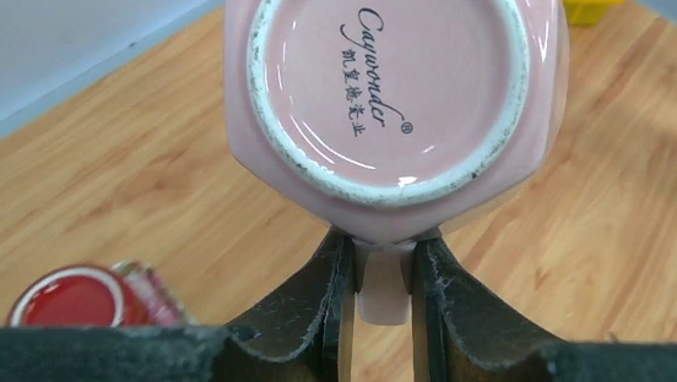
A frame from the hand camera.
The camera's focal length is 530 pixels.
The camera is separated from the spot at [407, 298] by five inches.
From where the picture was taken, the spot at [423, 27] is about three inches away.
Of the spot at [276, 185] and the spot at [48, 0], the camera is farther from the spot at [48, 0].
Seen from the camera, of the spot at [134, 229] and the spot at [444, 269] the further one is the spot at [134, 229].
